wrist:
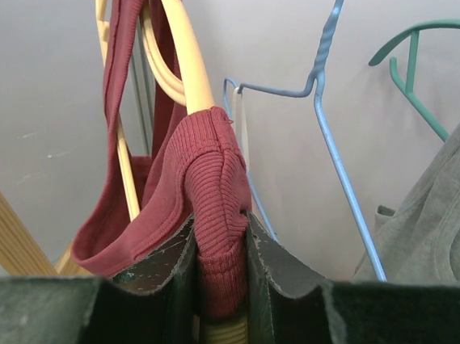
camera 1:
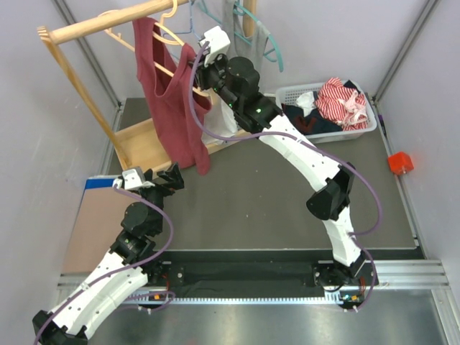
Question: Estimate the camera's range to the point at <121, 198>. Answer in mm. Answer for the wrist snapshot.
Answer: 233

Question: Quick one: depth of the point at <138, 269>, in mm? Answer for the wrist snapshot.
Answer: 81

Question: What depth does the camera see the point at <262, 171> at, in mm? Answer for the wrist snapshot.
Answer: 583

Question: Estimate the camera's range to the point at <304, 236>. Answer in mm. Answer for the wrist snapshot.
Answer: 599

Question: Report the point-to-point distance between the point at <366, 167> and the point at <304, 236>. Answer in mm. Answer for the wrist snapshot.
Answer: 211

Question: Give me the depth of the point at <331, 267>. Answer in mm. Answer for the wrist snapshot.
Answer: 589

